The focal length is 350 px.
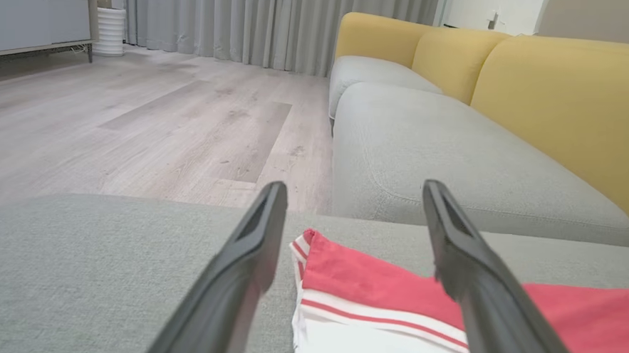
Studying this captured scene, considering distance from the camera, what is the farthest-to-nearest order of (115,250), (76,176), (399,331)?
(76,176) > (115,250) > (399,331)

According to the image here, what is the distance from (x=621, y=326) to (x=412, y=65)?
103.62 inches

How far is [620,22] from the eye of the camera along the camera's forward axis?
3.559 ft

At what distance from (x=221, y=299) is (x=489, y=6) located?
2.62 meters

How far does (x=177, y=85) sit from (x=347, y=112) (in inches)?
63.39

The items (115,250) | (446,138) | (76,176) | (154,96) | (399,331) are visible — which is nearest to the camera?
(399,331)

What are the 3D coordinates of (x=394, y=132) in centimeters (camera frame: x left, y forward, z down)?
(-19.5, 82.5, -10.6)

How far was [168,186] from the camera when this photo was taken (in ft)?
3.82

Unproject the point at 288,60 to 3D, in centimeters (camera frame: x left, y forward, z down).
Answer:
(26.6, 358.2, -119.3)

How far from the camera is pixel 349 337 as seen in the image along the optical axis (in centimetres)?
22.4

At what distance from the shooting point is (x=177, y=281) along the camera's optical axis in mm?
286

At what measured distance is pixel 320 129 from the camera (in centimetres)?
195.4

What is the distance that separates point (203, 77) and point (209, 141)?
134.1 centimetres

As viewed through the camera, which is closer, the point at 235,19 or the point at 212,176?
the point at 212,176

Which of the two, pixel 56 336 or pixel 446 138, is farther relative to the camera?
pixel 446 138

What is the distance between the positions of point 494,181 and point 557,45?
30.25 inches

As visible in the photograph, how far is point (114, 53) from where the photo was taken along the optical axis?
2.90m

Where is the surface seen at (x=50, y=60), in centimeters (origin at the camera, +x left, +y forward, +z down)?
(179.7, 248.6, -79.9)

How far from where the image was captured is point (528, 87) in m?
1.11

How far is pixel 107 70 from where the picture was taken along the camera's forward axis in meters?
2.47

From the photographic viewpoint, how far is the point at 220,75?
9.498 feet

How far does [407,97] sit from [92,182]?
1059mm

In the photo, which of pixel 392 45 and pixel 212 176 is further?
pixel 392 45
